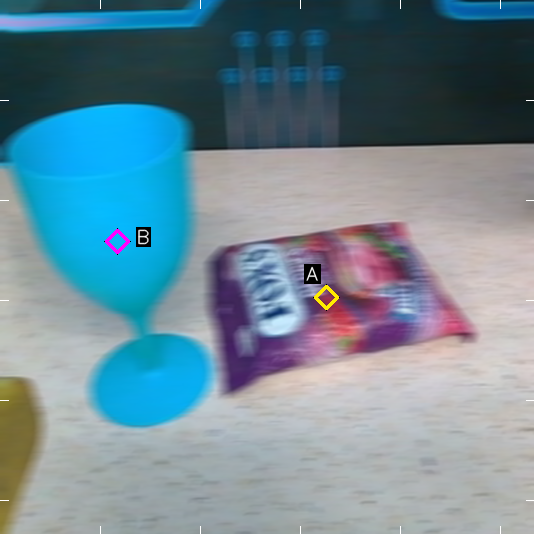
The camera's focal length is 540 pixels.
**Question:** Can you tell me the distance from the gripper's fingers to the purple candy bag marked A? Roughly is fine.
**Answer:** I'd put it at 27cm.

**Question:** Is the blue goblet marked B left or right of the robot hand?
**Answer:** Pretty sure it's left.

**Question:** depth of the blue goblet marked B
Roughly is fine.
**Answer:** Around 24cm.

